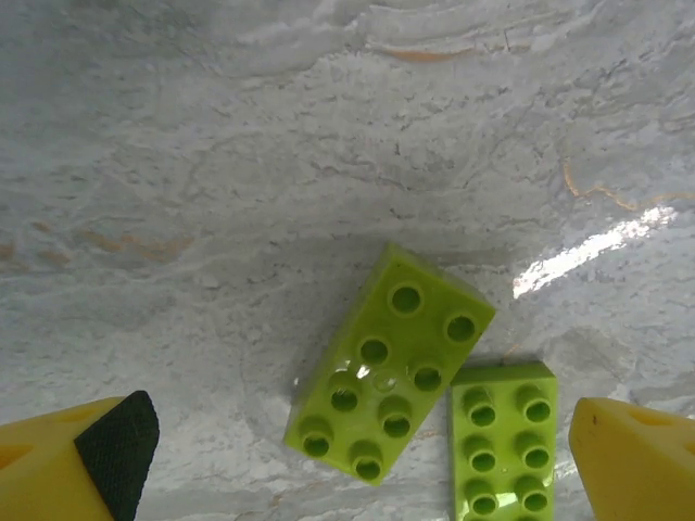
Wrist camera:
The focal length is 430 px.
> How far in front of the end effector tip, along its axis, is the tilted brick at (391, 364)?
0.023 m
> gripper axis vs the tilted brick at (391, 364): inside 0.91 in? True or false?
True
